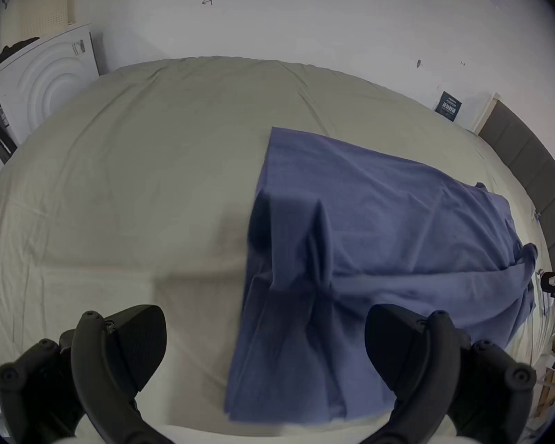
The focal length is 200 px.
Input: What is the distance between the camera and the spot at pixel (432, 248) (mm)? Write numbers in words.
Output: one hundred eighty-seven millimetres
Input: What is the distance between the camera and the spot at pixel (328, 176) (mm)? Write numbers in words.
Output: two hundred twenty-one millimetres
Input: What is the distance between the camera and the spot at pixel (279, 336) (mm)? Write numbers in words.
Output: one hundred twenty-seven millimetres
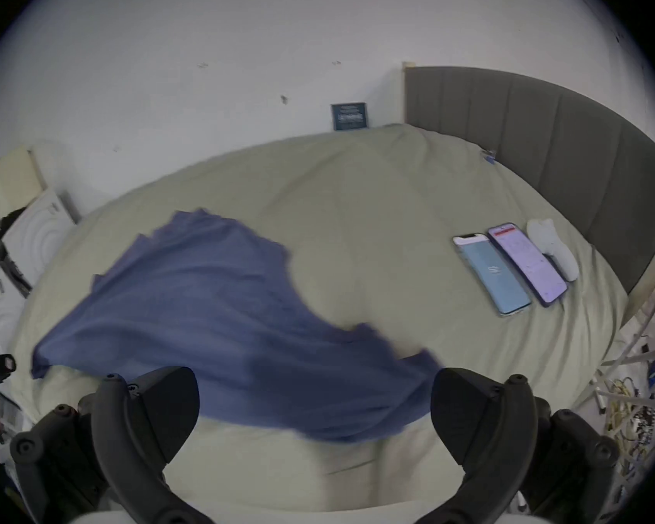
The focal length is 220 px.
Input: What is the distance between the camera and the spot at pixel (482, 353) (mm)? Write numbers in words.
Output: one hundred eighty-seven millimetres
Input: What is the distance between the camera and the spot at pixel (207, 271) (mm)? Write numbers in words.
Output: two hundred ninety-four millimetres
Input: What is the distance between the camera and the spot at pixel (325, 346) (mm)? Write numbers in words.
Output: two hundred fourteen millimetres
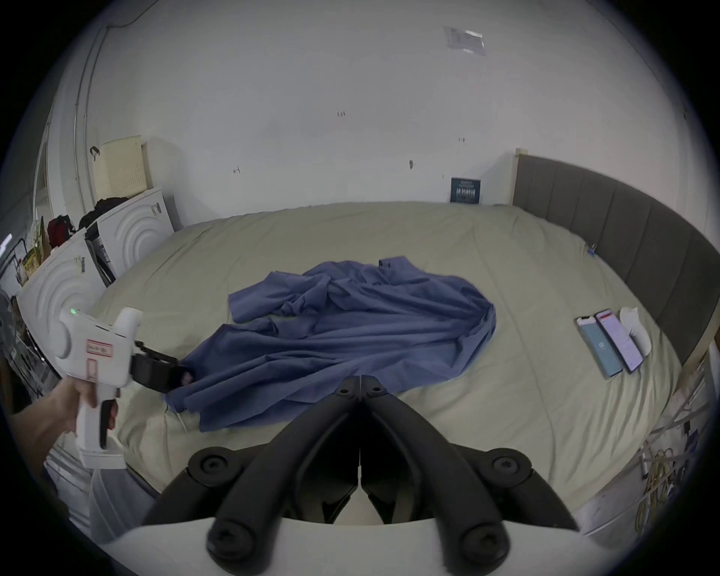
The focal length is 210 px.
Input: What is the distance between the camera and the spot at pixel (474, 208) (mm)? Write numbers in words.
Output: eight hundred twenty-five millimetres
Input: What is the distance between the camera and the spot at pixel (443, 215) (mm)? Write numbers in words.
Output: seven hundred twenty-one millimetres
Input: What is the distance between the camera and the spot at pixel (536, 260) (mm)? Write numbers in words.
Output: four hundred thirty-one millimetres
